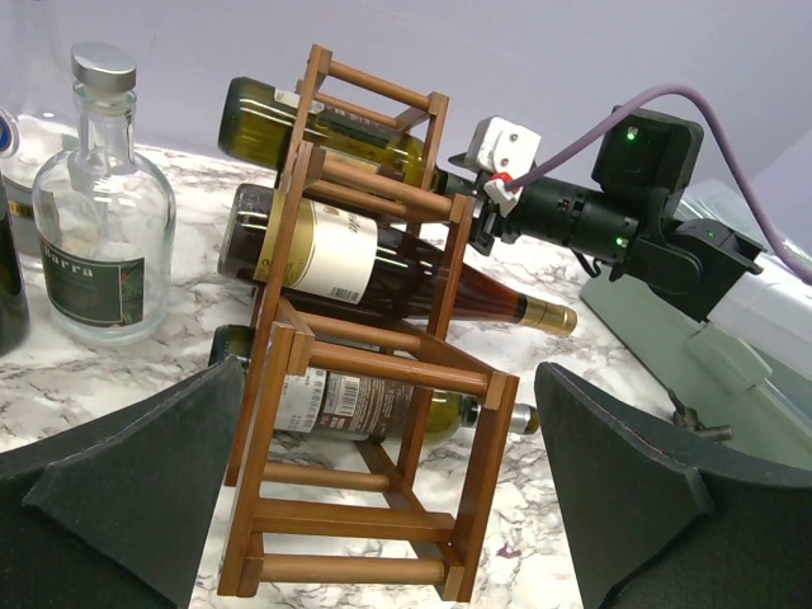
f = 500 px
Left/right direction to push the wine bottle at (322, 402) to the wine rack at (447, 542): right.
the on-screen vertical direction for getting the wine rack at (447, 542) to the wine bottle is up
